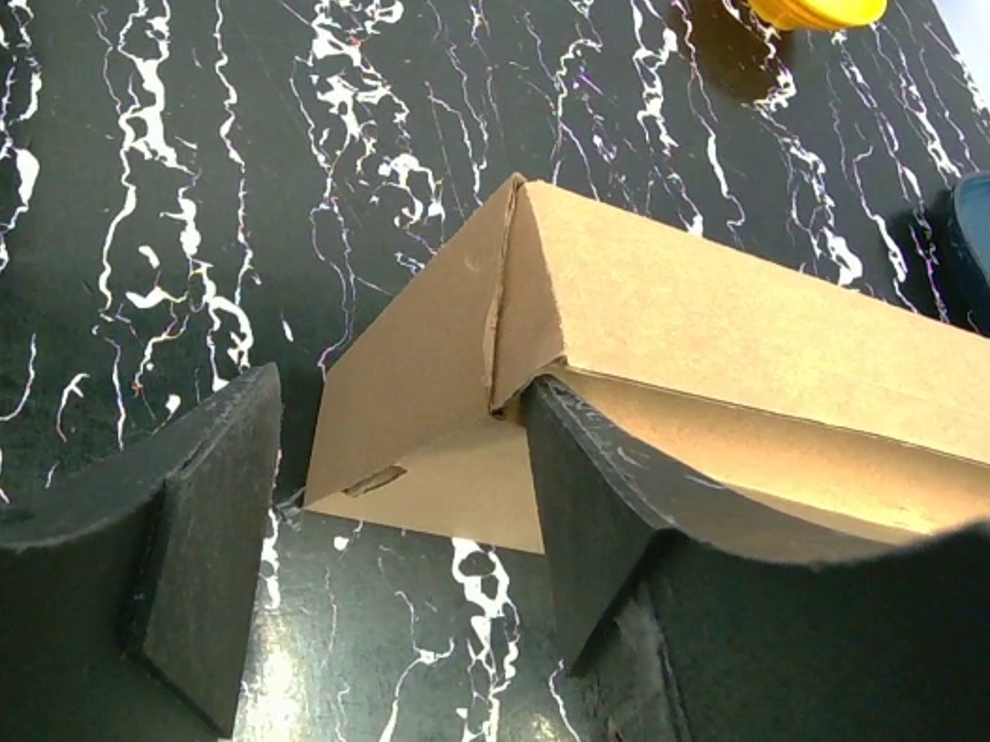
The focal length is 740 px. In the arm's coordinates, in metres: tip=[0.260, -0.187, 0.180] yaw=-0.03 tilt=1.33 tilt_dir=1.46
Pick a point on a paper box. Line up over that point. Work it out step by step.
Paper box: pixel (846, 408)
Where the gripper would land: (260, 518)
Gap right in the image ~ 0.101 m
Gap up in the image ~ 0.004 m
Image right, in the arm's axes = (cos(yaw), sin(yaw)) = (cos(-0.03), sin(-0.03)) = (1.000, -0.030)
Image up, in the arm's axes = (-sin(yaw), cos(yaw)) = (0.030, 1.000)
Move = gap right * image right + gap up * image up = 0.101 * (1.000, -0.030) + 0.004 * (0.030, 1.000) = (0.101, 0.001) m
New position = tip + move = (0.260, -0.187) + (0.101, 0.001) = (0.361, -0.186) m
Length of the move = sqrt(0.101**2 + 0.001**2) = 0.101 m
Already lined up (within 0.02 m)? 0.101 >= 0.02, so no
